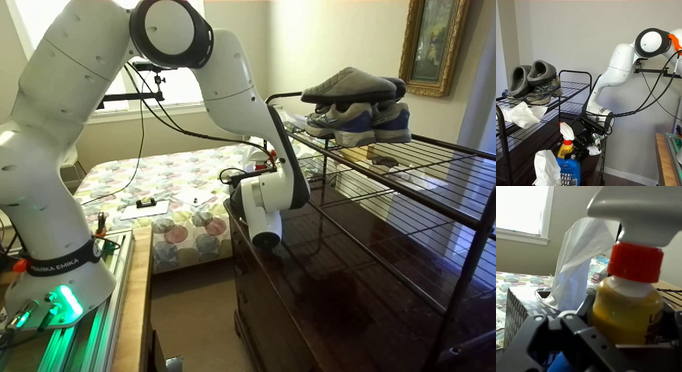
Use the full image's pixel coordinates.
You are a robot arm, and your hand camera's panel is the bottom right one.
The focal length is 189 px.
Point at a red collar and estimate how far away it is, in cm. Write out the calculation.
Position in the image: (635, 262)
Opposite edges: (610, 258), (660, 267)
Span in pixels = √((660 − 610)² + (267 − 258)²) = 51 px
Actual span ≈ 3.2 cm
Distance = focal length × actual span ÷ span in pixels = 189 × 3.2 ÷ 51 = 11.9 cm
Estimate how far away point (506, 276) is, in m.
2.02
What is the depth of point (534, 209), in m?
2.75
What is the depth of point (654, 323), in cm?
11.9
